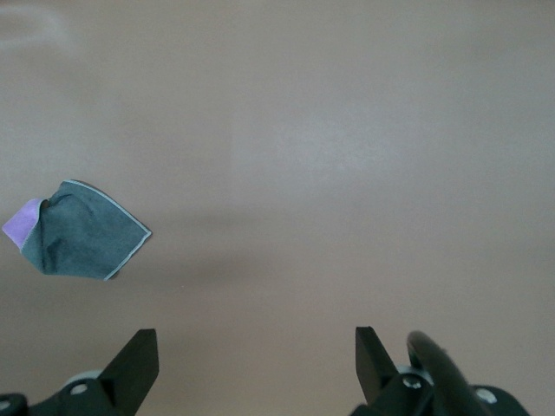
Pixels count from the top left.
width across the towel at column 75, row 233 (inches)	7.4
